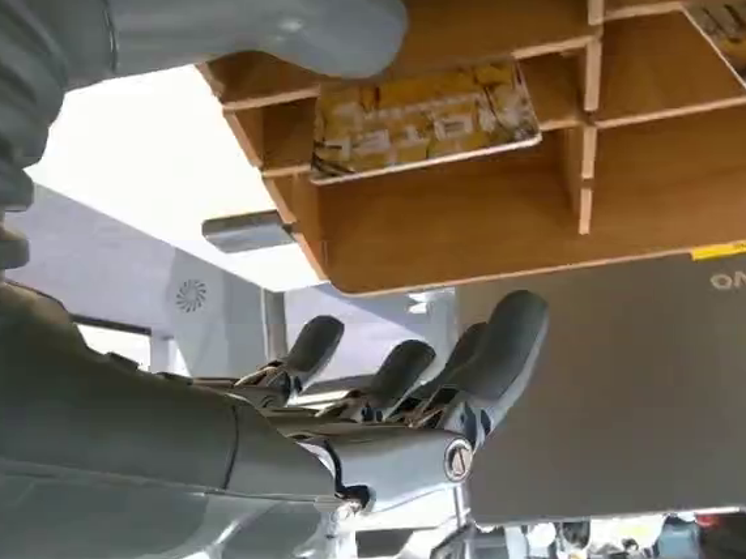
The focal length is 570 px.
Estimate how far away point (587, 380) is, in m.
0.308
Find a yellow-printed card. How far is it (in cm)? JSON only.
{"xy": [421, 119], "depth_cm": 14.0}
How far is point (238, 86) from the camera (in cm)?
15.5
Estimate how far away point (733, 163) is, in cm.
20.6
